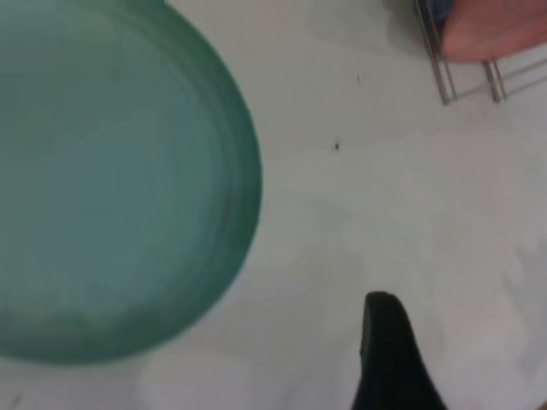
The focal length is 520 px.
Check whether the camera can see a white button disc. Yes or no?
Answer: No.
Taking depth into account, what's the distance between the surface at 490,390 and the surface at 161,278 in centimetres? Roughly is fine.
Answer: 31cm.
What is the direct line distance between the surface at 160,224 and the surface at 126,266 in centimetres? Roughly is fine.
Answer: 3cm.
